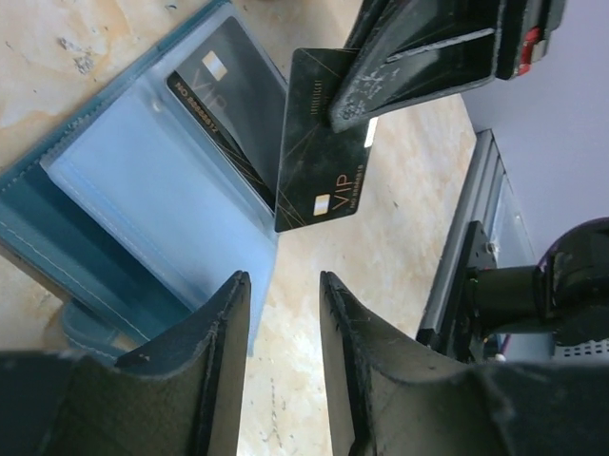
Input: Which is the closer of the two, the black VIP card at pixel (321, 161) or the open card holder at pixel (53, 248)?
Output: the open card holder
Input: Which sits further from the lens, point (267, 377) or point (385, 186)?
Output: point (385, 186)
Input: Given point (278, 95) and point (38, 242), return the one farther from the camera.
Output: point (278, 95)
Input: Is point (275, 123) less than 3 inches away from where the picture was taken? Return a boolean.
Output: false
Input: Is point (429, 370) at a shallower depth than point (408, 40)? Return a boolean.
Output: true
